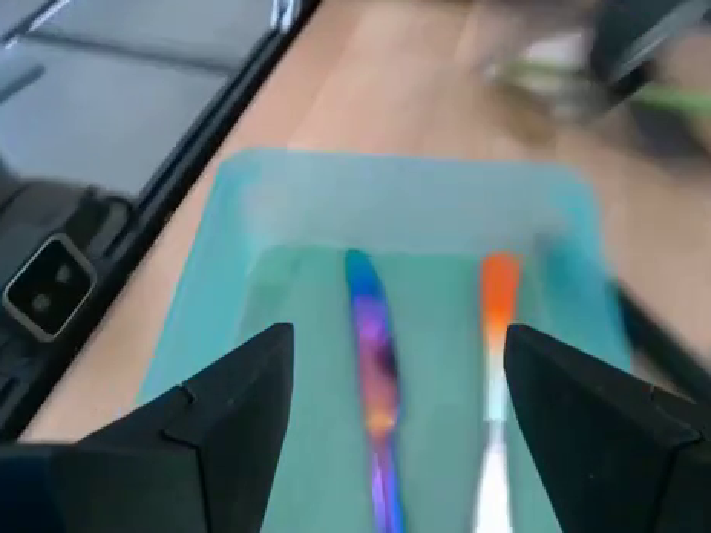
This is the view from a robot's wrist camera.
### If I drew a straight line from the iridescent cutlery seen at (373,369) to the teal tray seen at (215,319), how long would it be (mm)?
around 85 millimetres

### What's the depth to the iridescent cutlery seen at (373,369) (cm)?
around 25.4 centimetres

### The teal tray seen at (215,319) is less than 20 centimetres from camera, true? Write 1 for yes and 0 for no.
0

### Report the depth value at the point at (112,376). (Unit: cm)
around 26.1 centimetres

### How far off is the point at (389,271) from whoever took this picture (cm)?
around 29.4 centimetres

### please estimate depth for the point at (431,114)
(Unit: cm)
around 38.0 centimetres

